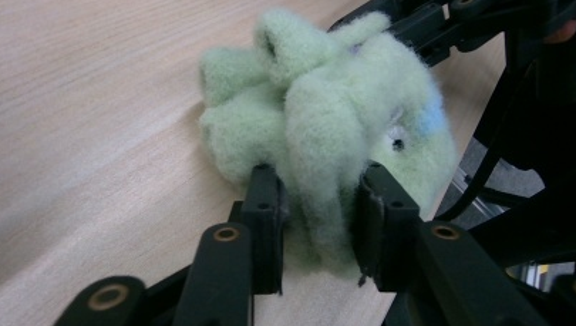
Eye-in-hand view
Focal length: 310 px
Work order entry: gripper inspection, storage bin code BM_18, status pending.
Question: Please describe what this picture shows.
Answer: A black robotic gripper is closed around a soft, fuzzy, pale green item above a light wood-grain surface, with further black mechanical parts visible on the right.

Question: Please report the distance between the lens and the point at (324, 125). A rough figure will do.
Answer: It's roughly 88 millimeters from the lens.

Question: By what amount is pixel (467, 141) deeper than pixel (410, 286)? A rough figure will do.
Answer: Close to 120 millimeters.

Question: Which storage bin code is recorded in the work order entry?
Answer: BM_18

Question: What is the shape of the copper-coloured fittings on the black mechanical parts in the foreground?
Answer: They are round and ring-like.

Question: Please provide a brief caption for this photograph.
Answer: Gripper holding a fuzzy green item

